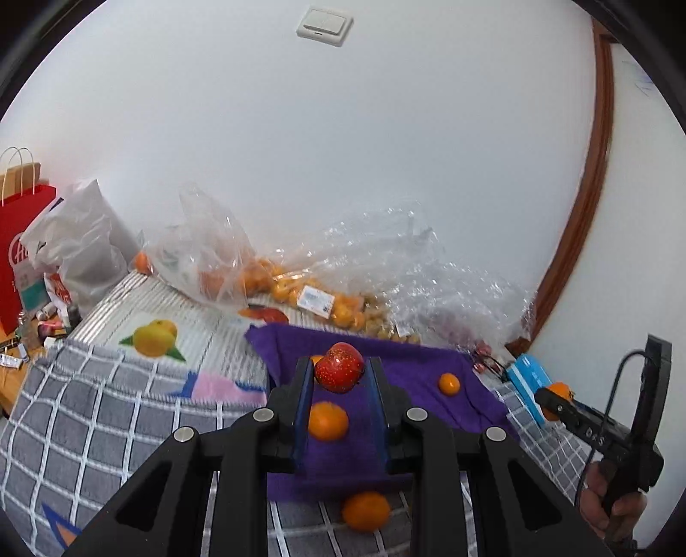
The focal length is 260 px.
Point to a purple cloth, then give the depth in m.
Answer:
(412,381), 0.371 m

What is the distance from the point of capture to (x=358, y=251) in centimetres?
44.8

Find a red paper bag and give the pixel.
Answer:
(22, 257)

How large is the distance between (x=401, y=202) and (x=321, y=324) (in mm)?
277

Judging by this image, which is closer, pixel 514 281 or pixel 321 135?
pixel 321 135

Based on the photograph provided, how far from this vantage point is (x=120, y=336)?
229 millimetres

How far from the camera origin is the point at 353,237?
0.432m

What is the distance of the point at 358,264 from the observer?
0.456m

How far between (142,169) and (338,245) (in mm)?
423

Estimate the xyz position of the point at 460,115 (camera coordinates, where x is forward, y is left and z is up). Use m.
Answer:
(0.400, -0.247, 0.373)

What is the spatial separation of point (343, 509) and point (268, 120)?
0.542 metres

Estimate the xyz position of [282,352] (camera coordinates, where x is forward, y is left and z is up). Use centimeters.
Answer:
(31.1, 6.9, -6.6)

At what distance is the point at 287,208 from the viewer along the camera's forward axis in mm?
455

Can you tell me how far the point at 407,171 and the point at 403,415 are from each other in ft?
1.573

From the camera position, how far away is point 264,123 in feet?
1.226

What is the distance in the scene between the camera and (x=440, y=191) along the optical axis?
1.561ft

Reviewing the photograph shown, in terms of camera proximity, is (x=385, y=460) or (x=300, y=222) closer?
(x=385, y=460)

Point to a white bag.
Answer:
[86,244]

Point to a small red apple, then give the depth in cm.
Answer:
(340, 372), 11.6 cm

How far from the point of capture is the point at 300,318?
42.6 centimetres

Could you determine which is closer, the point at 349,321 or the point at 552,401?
the point at 552,401
